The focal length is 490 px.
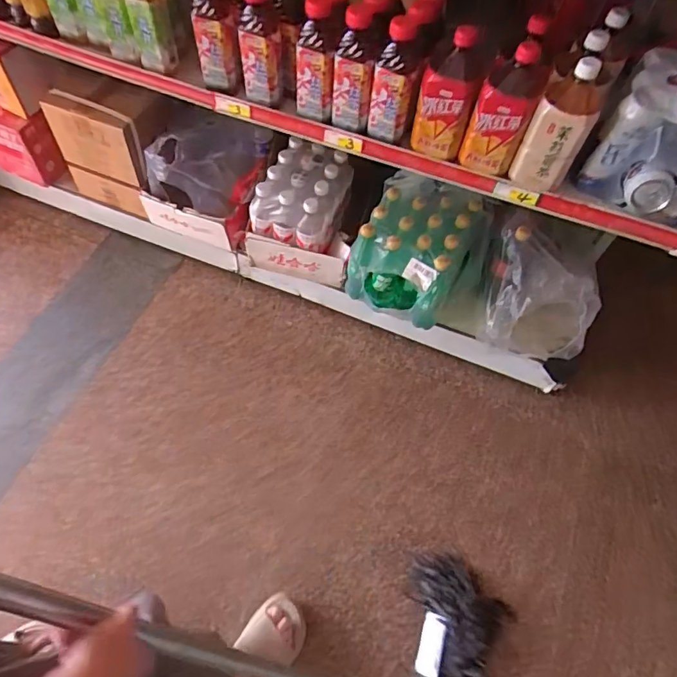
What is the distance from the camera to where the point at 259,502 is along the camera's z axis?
3.610ft

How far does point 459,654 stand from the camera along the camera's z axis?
3.079ft

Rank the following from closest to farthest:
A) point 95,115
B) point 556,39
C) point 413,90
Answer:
point 413,90, point 556,39, point 95,115

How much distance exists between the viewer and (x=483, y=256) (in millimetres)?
1104

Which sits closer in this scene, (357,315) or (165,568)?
(165,568)

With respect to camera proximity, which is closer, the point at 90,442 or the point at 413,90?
the point at 413,90

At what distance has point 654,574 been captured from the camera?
1.043 meters

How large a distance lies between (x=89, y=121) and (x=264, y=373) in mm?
718

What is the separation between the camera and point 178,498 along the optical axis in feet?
3.568

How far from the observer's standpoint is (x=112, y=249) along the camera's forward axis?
1413mm

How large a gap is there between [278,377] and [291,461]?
0.219 m

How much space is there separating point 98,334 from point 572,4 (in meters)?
1.260

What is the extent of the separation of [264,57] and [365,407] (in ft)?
2.544

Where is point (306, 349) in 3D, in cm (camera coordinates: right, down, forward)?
(-8.5, 2.9, 128.4)

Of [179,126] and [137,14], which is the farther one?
[179,126]

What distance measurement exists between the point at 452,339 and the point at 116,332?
0.862 m

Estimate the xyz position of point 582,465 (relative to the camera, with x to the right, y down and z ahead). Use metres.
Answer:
(0.564, 0.294, 1.142)

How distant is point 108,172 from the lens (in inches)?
47.50

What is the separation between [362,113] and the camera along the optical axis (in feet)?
2.734

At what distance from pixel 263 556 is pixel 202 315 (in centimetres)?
63.9

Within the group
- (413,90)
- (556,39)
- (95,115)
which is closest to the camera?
(413,90)

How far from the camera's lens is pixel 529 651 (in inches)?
38.54

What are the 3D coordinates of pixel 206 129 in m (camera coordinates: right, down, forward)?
(-0.304, -0.482, 1.106)
